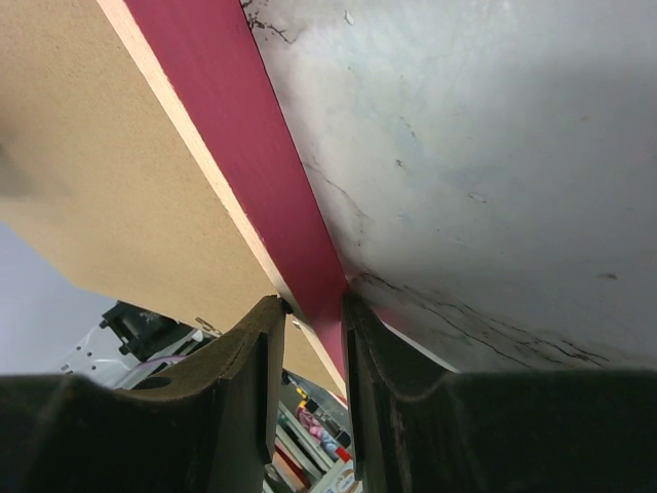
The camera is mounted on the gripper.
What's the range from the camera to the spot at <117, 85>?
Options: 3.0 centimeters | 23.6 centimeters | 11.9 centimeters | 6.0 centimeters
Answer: 11.9 centimeters
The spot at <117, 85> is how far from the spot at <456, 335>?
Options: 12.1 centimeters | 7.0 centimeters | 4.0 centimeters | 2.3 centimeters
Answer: 12.1 centimeters
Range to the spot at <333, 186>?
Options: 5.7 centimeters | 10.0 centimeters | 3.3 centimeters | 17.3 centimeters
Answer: 10.0 centimeters
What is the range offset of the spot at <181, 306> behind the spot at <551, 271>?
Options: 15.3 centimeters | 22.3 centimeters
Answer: 22.3 centimeters
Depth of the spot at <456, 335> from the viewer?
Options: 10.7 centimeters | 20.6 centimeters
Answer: 10.7 centimeters
